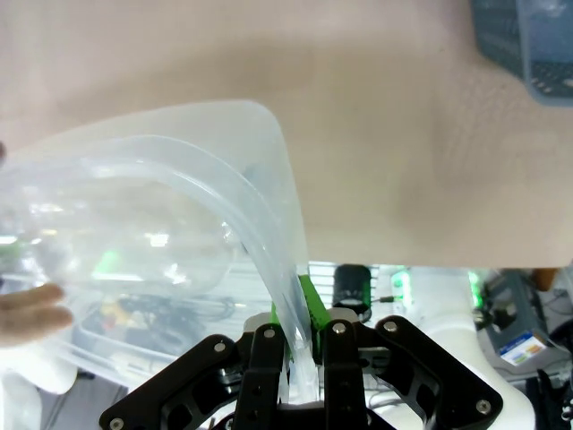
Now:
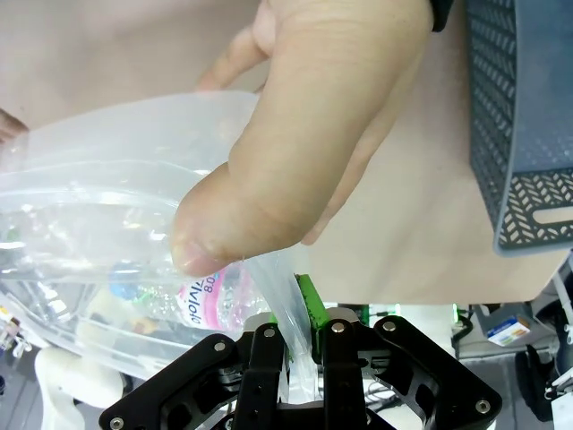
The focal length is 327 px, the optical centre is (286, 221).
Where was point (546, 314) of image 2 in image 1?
[559, 336]
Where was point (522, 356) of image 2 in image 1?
[533, 383]
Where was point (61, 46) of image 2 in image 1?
out of view
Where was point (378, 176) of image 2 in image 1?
[370, 59]
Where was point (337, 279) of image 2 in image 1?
[329, 221]
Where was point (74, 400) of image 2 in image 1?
[24, 384]
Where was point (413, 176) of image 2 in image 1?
[412, 59]
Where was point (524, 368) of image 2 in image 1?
[535, 394]
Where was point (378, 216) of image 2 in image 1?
[375, 117]
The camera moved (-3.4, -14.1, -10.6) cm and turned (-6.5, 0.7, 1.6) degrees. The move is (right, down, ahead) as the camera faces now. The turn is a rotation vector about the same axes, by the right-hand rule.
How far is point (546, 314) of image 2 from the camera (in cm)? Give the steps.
Same point in image 1: (559, 336)
Lens distortion: too large to triangulate
Depth ≈ 188.6 cm
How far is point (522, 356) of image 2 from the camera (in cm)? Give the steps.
Same point in image 1: (533, 383)
Lens distortion: too large to triangulate
Depth ≈ 207.0 cm
